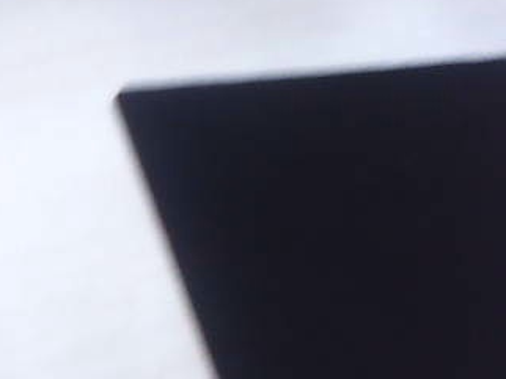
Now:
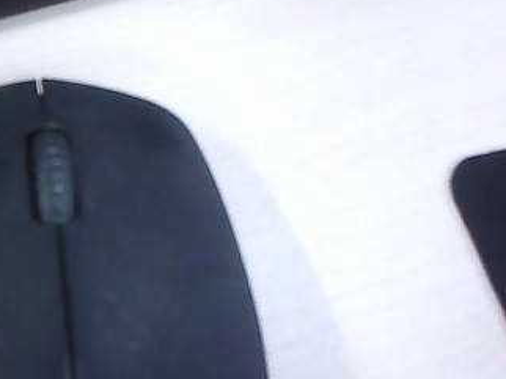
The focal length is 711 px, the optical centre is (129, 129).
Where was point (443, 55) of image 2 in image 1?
[118, 38]
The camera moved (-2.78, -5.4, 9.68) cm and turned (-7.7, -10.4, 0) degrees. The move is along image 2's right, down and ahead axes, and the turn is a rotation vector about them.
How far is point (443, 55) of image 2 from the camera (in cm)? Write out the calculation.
In image 1: (118, 38)
Lens distortion: small
Without the rotation = (118, 38) rotated by (7.7, 10.4, 0) degrees = (250, -64)
Parallax in x = 250 - 443 = -193 px
Pixels from centre = 250 - 129 = 121 px
Depth = (focal length * move right - pixels from centre * move ahead) / parallax = (711 * (-2.78) - 121 * 9.68) / (-193) = (-1976.58 - 1171.28) / (-193) = -3147.86 / (-193) = 16.3 cm
